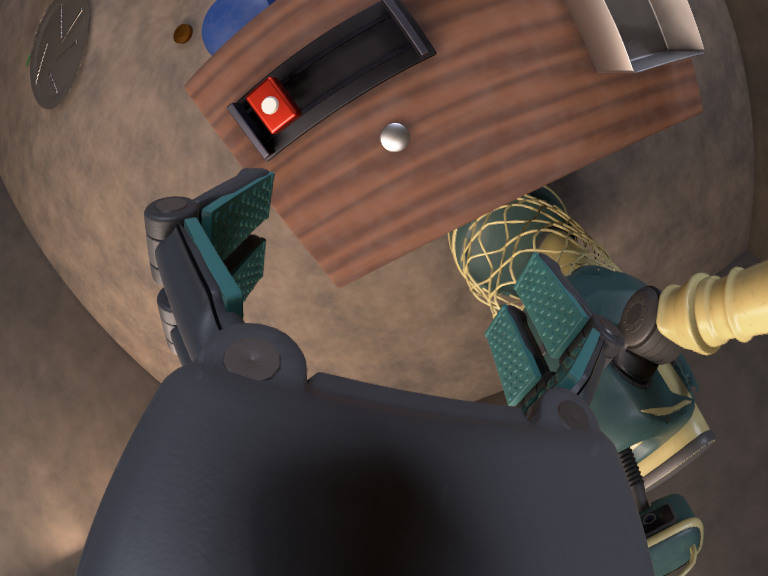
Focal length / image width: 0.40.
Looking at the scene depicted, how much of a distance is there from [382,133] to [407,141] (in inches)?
1.88

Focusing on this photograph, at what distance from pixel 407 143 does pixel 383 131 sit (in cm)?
4.9

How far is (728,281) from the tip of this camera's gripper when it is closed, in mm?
467

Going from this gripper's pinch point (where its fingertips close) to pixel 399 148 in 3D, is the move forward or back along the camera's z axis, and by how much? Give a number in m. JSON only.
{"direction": "forward", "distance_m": 0.388}

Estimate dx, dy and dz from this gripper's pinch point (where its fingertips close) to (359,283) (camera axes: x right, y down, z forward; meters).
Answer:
(-0.131, -0.012, 1.440)

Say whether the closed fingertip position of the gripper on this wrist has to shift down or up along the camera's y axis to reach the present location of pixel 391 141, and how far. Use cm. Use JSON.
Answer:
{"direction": "up", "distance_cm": 25.4}

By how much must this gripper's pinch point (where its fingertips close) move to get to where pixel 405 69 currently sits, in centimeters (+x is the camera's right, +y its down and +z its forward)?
(3.3, -36.6, 30.1)

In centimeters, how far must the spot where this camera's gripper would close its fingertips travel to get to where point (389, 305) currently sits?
151.9

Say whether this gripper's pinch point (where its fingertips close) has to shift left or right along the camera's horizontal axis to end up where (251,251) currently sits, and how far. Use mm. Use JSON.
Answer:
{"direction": "left", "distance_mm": 57}

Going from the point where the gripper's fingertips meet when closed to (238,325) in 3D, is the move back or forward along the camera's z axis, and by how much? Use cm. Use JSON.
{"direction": "back", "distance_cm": 8.6}

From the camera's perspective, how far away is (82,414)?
4.705ft

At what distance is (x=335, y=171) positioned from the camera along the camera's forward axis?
555 mm

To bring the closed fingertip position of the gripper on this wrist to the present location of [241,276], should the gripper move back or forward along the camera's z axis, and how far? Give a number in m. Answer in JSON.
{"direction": "back", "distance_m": 0.024}

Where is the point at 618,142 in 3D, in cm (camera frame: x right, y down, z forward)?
(51.0, -31.7, 46.8)

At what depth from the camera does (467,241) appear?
1.162 metres

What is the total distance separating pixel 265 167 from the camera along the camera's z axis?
0.549 metres

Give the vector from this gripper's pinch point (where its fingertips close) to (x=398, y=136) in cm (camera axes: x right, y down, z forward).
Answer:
(2.2, -26.2, 37.3)

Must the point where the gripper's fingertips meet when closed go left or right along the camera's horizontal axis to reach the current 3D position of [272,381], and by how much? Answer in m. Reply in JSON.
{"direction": "left", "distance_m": 0.019}

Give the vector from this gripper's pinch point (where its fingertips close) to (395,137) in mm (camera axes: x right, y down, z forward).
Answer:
(16, -260, 373)

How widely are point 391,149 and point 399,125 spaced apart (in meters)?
0.048
